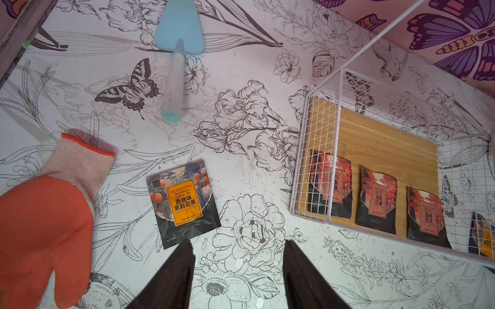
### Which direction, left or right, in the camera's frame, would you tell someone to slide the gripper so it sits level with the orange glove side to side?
left

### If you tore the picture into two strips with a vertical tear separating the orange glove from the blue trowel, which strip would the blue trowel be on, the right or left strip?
right

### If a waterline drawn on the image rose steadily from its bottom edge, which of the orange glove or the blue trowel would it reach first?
the orange glove

